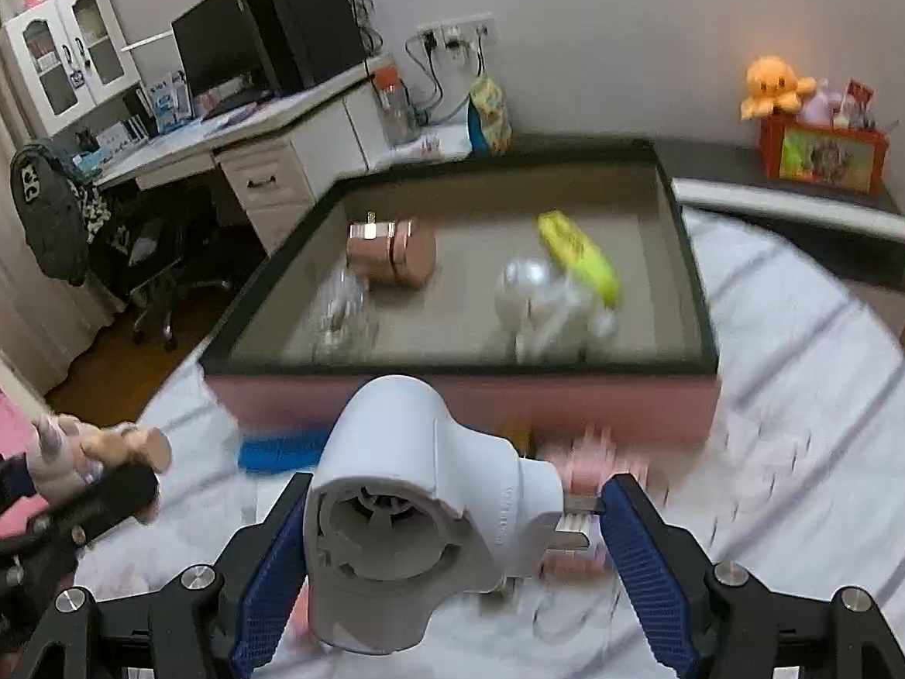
From the camera, how far is the shallow pink-sided box, in mm? Just the number. 213
To pick up the pink case, how wide is it across, in mm? Just the number. 63
How much distance lies between the white toy located at [555, 301] and the shallow pink-sided box located at [469, 398], point to point, in mm? Just the number. 60
